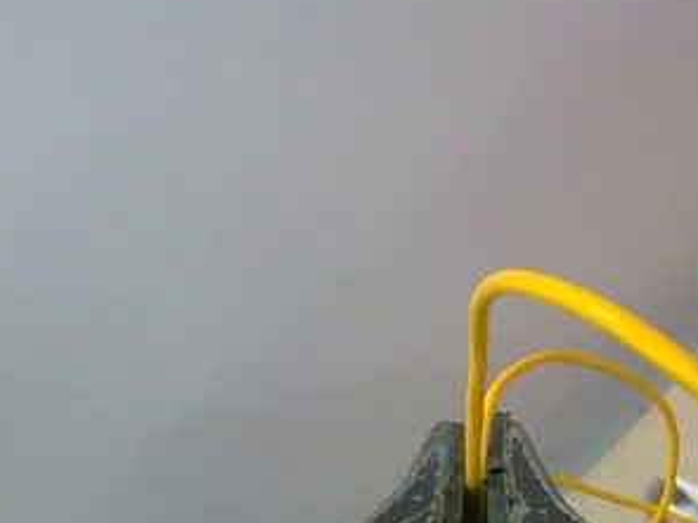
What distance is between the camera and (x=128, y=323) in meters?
0.69

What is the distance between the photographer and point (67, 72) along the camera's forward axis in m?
0.63

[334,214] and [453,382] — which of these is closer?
[334,214]

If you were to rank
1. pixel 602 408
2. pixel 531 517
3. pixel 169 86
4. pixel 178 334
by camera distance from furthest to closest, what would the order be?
pixel 602 408 > pixel 178 334 > pixel 169 86 > pixel 531 517

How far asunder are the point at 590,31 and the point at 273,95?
26.1cm

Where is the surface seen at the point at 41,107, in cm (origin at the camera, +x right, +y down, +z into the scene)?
(-19.2, -9.7, 63.5)

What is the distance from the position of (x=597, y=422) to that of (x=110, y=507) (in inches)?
16.82

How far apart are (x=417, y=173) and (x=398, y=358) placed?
15.2cm

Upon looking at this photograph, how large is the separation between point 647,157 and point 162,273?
0.41 metres

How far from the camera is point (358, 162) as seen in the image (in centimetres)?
70.6

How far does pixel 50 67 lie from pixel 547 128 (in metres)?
0.37

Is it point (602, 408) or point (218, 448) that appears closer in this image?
point (218, 448)

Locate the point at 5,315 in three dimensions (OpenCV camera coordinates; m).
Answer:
(-0.226, 0.038, 0.662)

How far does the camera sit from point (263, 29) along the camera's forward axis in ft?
2.17

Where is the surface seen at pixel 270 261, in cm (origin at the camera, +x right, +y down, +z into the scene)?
(-5.5, 0.1, 70.7)

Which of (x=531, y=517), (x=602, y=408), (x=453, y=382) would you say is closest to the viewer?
(x=531, y=517)

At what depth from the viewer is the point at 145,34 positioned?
641mm

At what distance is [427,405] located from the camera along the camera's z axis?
2.563 ft

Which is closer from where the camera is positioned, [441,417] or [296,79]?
[296,79]

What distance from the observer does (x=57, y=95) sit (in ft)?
2.09

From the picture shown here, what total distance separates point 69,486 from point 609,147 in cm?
49.8

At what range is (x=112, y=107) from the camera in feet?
2.12

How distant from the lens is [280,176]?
27.22 inches
